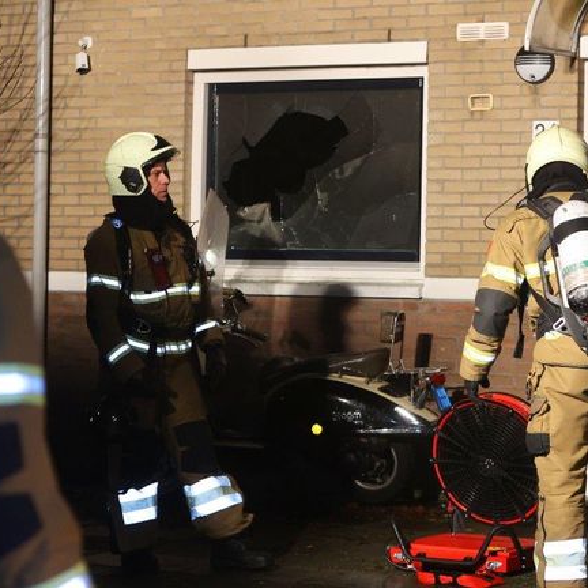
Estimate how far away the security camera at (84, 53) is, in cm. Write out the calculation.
Edges: (84, 36), (82, 75)
Actual size: about 28.3 cm
Size in pixels = sqrt((84 - 82)^2 + (75 - 36)^2) = 39 px
Focal length: about 1510 px
Distance = focal length * actual size / size in pixels = 1510 * 28.3 / 39 = 1095.7 cm
